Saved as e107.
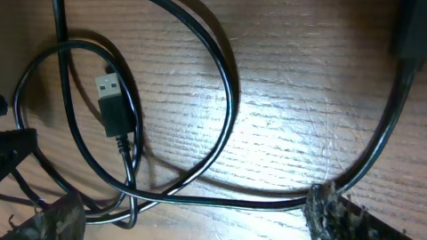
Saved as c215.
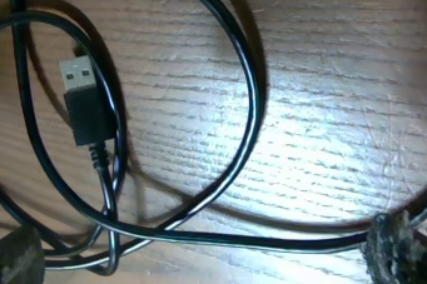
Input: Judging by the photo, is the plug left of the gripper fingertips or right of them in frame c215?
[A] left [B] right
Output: [A] left
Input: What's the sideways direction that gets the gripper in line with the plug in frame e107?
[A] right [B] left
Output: [B] left
